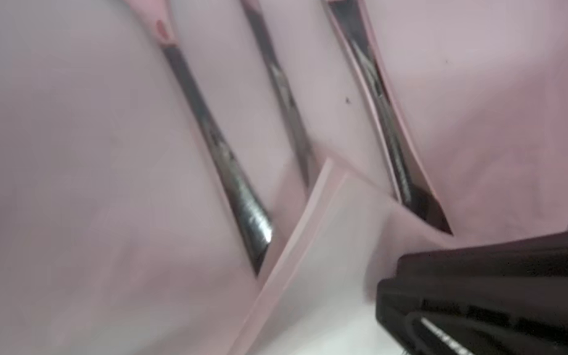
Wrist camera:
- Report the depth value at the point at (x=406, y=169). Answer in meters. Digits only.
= 0.136
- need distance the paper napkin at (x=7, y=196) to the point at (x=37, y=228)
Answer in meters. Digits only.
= 0.009
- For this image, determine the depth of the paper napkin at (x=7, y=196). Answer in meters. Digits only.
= 0.123
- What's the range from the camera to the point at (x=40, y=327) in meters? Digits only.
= 0.128
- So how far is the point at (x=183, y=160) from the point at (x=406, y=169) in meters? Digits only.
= 0.068
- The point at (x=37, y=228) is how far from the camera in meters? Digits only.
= 0.125
